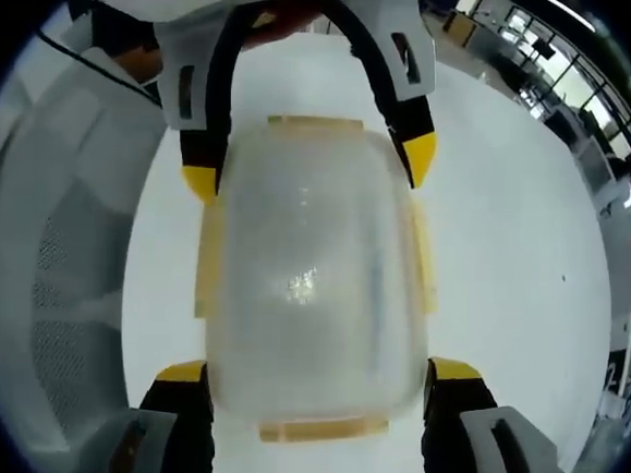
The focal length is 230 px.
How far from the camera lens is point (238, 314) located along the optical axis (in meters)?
0.14

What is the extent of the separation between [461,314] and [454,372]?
125 millimetres

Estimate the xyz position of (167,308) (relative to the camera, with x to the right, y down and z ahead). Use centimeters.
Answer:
(-12.2, 5.7, 15.4)

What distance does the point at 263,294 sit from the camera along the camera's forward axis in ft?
0.47

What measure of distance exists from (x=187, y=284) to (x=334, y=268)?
117 mm

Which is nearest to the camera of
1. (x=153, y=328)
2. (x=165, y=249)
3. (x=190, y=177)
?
(x=190, y=177)

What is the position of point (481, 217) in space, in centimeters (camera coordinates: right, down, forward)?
(19.0, -2.5, 21.5)

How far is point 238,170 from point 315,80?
19.8cm

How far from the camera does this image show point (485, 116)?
306 mm

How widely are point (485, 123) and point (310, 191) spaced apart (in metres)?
0.38

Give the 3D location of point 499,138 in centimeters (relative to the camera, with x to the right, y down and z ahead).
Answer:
(32.6, -18.2, 28.7)

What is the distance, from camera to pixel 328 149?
179 mm

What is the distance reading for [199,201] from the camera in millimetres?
188

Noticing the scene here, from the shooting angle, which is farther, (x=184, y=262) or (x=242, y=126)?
(x=242, y=126)

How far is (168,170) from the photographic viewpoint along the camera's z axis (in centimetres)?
19.7

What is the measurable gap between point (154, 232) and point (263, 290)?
0.12 m

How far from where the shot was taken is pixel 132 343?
138 mm

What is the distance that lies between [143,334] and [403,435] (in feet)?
0.80

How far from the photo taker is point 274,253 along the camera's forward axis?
0.15 m

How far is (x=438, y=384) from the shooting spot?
0.07 m

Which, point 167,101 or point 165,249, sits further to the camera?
point 165,249

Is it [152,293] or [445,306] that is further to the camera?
[445,306]

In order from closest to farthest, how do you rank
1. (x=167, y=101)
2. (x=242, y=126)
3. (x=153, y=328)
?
(x=167, y=101)
(x=153, y=328)
(x=242, y=126)
